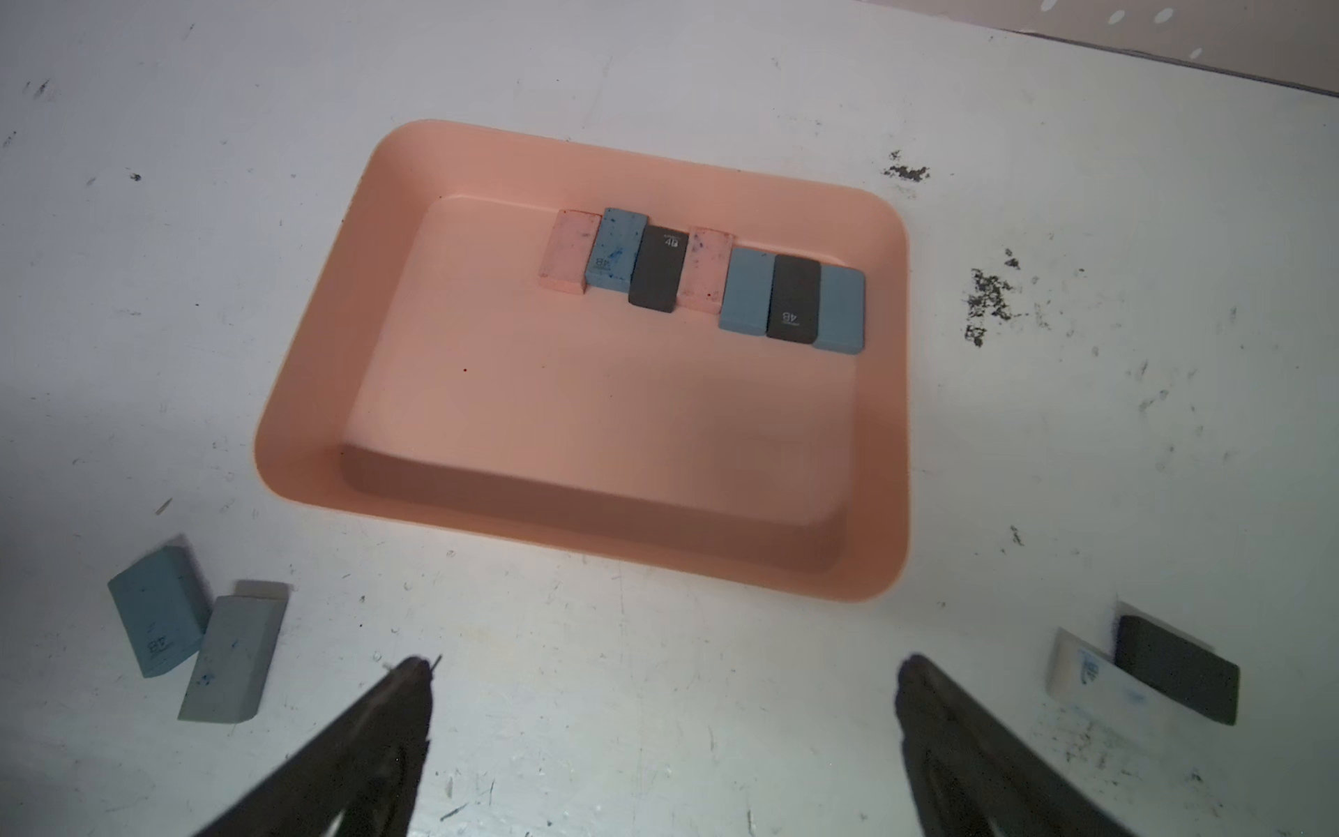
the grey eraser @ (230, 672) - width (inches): 1.1
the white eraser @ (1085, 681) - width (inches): 0.9
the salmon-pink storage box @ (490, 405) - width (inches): 7.4
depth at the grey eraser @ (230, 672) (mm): 194
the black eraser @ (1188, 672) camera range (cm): 20.8
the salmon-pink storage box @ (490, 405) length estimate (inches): 10.7
